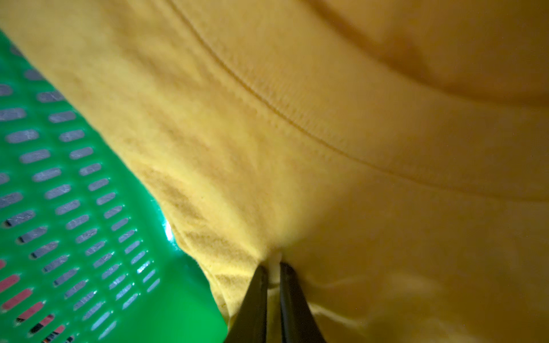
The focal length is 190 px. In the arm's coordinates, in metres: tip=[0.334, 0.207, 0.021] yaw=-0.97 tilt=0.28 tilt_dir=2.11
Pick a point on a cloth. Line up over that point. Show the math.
Cloth: at (300, 155)
Spot straight below the gripper: (272, 278)
Gap right in the picture ≈ 0.009 m
Gap up in the picture ≈ 0.059 m
Picture right, in the arm's axes = (cos(yaw), sin(yaw)) = (cos(-0.97), sin(-0.97)) = (0.565, -0.825)
Picture up, in the arm's axes = (-sin(yaw), cos(yaw)) = (0.825, 0.565)
Move = gap right × picture right + gap up × picture up = 0.009 × (0.565, -0.825) + 0.059 × (0.825, 0.565) = (0.054, 0.026) m
Target = tip + move = (0.334, 0.207) + (0.054, 0.026) = (0.388, 0.233) m
Distance to move = √(0.054² + 0.026²) = 0.060 m
Lined up before moving (within 0.02 m)? 0.060 ≥ 0.02, so no
